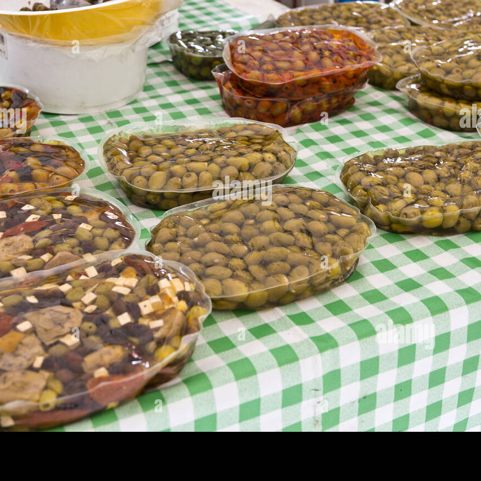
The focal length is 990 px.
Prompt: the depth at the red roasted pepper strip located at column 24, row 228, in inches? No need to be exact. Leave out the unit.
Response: 40

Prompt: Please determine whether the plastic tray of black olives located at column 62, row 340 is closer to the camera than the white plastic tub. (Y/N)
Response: Y.

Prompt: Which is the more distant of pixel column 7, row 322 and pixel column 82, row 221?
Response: pixel column 82, row 221

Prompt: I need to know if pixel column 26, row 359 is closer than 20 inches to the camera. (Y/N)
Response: N.

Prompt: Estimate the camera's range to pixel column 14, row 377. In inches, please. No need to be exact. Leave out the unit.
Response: 33

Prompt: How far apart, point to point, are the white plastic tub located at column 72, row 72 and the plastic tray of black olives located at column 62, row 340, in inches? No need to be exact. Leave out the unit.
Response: 21

